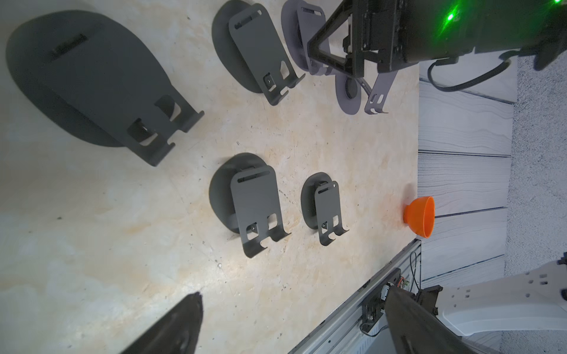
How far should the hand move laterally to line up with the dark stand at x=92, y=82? Should be 13 centimeters to the left.
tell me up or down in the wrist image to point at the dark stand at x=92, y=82 Go up to aim at the dark stand at x=92, y=82.
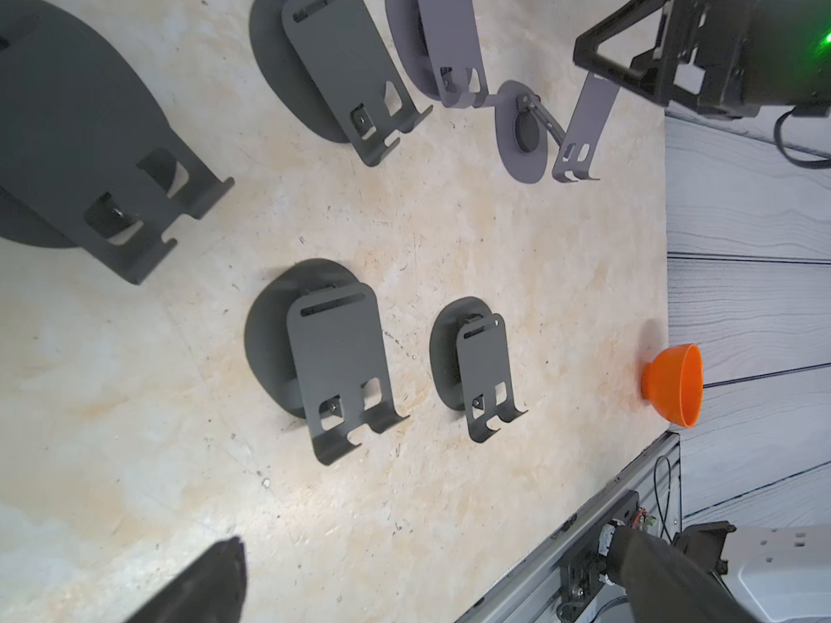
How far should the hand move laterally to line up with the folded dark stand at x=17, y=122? Should be 14 centimeters to the left.
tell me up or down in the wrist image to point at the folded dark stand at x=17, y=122 Go up to aim at the folded dark stand at x=17, y=122.
